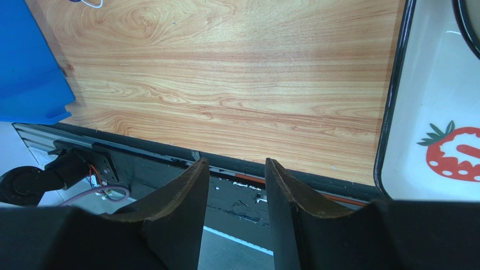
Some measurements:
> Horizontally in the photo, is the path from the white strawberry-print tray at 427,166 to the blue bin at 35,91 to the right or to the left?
Left.
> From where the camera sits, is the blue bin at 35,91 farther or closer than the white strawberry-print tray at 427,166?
Farther.
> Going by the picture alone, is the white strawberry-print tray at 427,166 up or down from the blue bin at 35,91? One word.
Down.
